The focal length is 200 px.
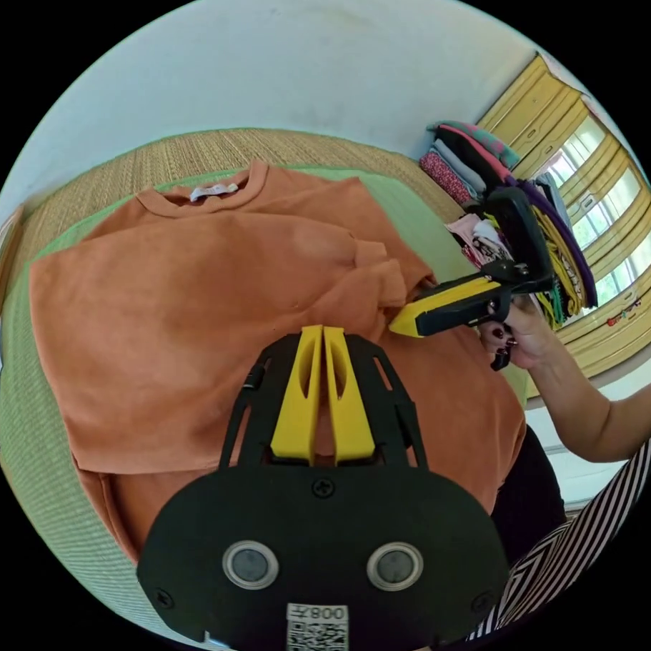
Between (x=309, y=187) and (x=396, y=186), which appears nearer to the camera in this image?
(x=309, y=187)

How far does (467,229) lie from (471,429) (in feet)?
2.292

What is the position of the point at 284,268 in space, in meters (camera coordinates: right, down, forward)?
(-0.054, -0.076, 0.255)

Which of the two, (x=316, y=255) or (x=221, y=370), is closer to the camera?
(x=221, y=370)

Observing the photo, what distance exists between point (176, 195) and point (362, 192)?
366 mm

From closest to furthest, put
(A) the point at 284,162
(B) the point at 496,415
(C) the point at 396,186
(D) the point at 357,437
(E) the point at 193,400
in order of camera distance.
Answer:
(D) the point at 357,437
(E) the point at 193,400
(B) the point at 496,415
(A) the point at 284,162
(C) the point at 396,186

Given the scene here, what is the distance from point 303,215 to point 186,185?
9.51 inches

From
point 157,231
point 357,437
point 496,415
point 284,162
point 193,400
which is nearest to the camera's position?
point 357,437

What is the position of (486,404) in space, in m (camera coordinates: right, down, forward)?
(0.315, 0.148, 0.294)

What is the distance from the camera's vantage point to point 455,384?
0.945 feet

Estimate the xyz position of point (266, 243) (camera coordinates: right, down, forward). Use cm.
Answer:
(-7.8, -11.2, 25.2)

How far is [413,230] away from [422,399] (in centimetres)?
42.5

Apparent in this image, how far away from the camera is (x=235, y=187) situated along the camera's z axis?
0.292 meters

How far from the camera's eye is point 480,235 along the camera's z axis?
1.764 feet

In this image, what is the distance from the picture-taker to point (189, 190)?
0.829 ft

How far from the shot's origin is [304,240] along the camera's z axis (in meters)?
0.268

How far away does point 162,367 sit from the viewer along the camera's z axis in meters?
0.158

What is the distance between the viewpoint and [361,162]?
59.4cm

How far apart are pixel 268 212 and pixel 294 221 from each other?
6.6cm

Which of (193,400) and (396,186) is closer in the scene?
(193,400)

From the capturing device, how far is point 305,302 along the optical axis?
0.248 metres

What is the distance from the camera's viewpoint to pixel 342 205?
1.155ft

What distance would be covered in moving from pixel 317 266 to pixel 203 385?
207mm
